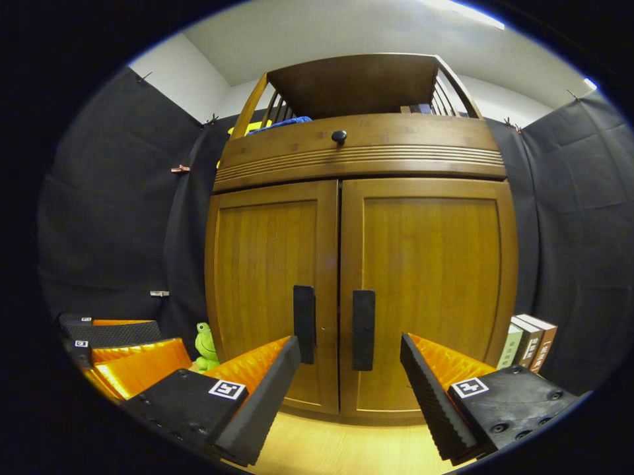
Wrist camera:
**Question:** Point to a round knob, then give the depth in inches.
**Answer:** 339,136, 13 inches

**Question:** Where in the image can you see a dark vertical handle?
**Answer:** 363,329

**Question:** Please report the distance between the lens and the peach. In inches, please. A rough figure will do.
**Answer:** No peach in view

**Question:** Point to a matching handle, then give the depth in inches.
**Answer:** 304,324, 11 inches

